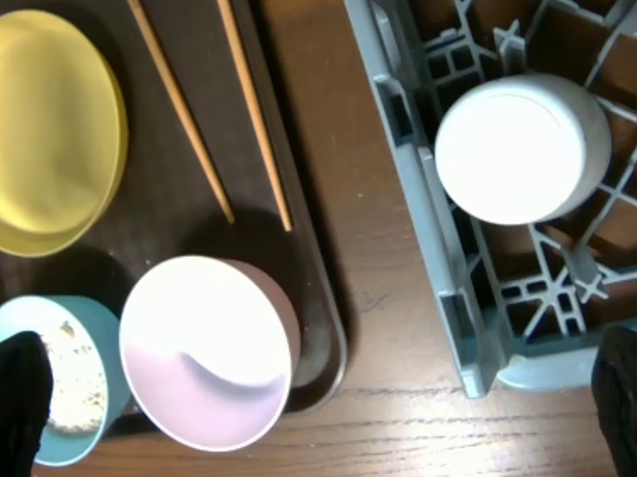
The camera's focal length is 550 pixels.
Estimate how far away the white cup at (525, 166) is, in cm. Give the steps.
Actual size ~ 5.7 cm
Edge pixels: (508, 77), (537, 222)
Apparent size = sqrt((537 - 508)**2 + (222 - 77)**2) = 148 px
Distance from the camera = focal length * actual size / apparent size = 550 * 5.7 / 148 = 21.2 cm
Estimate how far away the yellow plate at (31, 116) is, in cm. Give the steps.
Actual size ~ 18.4 cm
Edge pixels: (33, 11), (33, 255)
Apparent size = 255 - 11 = 244 px
Distance from the camera = focal length * actual size / apparent size = 550 * 18.4 / 244 = 41.5 cm
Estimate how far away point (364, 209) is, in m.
0.34
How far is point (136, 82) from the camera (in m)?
0.40
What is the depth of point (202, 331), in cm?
37.9
